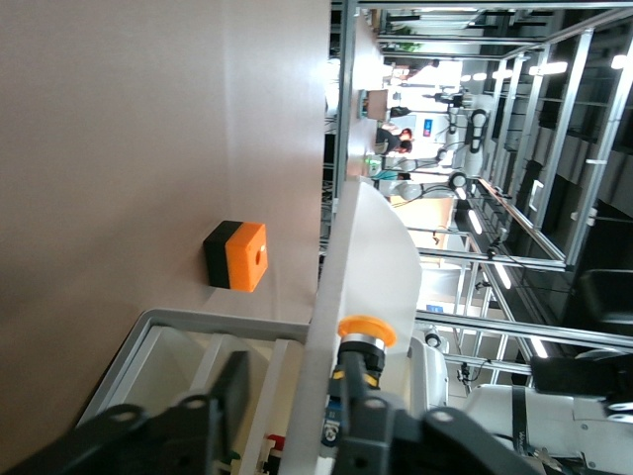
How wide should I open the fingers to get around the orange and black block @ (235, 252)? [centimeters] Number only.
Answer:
9.0
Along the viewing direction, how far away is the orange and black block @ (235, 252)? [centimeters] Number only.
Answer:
51.6
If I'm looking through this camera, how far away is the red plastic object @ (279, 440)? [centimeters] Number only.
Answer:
35.9
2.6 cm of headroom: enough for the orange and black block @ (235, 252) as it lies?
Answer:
No
